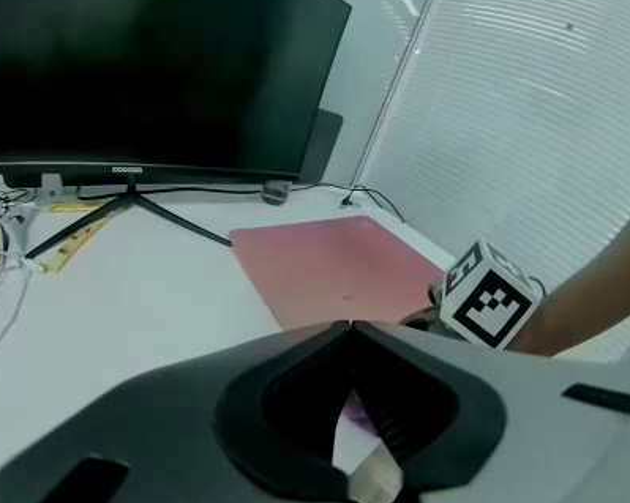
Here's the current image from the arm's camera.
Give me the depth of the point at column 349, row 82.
around 61.5 centimetres
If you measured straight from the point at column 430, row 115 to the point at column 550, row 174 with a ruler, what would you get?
around 43.4 centimetres
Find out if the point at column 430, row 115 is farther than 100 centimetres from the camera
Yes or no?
no
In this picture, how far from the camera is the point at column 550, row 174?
around 43.8 centimetres
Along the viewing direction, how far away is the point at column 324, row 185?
around 81.6 centimetres
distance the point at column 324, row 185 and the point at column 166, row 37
around 64.8 centimetres
